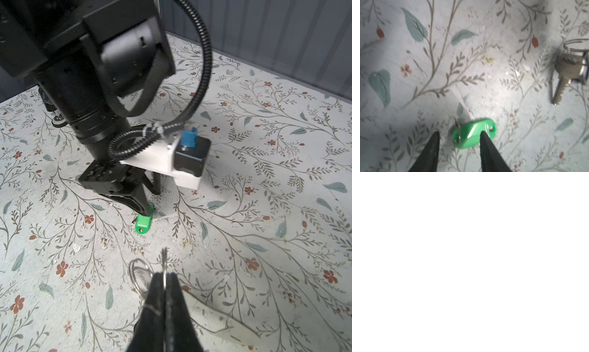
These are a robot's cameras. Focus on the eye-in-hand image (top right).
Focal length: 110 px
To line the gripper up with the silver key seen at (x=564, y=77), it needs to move 11.2 centimetres right.
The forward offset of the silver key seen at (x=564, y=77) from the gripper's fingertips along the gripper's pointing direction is 3.8 centimetres.
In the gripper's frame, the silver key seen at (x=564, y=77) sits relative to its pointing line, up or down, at 3.5 centimetres up.
